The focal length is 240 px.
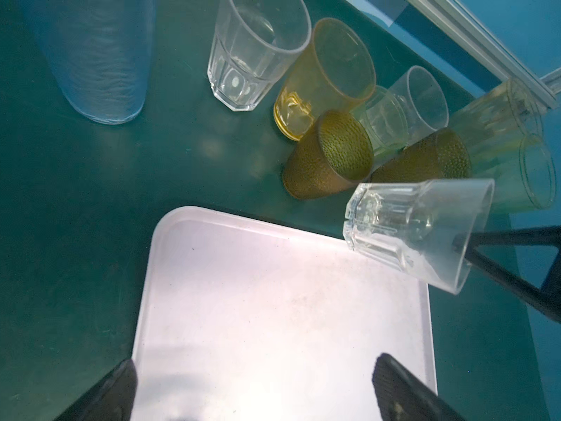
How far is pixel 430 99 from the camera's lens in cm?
34.8

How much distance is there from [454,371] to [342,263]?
0.260 meters

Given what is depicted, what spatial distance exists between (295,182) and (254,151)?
0.194ft

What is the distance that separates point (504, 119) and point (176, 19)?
401mm

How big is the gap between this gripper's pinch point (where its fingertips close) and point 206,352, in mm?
132

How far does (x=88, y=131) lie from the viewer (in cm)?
19.0

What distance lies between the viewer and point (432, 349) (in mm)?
339

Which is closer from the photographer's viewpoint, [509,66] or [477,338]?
[477,338]

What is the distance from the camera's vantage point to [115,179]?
192 millimetres

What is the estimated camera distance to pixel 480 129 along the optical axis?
0.346 meters

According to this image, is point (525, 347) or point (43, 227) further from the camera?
point (525, 347)

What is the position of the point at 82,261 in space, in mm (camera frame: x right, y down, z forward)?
(-155, 37, 165)

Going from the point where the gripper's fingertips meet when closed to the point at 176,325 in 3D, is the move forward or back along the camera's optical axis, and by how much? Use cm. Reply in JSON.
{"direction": "forward", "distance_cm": 9.8}

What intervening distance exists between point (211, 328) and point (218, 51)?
0.240 meters

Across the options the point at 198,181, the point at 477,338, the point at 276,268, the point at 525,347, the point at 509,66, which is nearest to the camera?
the point at 198,181

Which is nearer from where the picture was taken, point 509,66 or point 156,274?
point 156,274

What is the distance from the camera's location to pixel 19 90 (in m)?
0.172

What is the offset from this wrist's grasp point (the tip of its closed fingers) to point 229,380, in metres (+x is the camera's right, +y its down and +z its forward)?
(-0.035, 0.085, 0.109)

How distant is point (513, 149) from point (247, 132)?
0.320 meters

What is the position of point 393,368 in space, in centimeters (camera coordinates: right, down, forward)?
(3.9, 5.2, 8.4)

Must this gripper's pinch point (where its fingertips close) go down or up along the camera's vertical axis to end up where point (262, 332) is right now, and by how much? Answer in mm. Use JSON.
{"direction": "down", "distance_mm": 55}

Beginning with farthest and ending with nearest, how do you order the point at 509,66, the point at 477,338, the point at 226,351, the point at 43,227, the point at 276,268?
1. the point at 509,66
2. the point at 477,338
3. the point at 276,268
4. the point at 226,351
5. the point at 43,227

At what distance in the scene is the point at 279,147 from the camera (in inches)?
11.74

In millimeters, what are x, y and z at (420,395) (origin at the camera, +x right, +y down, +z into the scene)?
(42, 52, 72)

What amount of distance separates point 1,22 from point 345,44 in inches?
11.88

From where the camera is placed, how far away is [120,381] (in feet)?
0.228

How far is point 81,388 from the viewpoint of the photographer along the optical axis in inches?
5.73
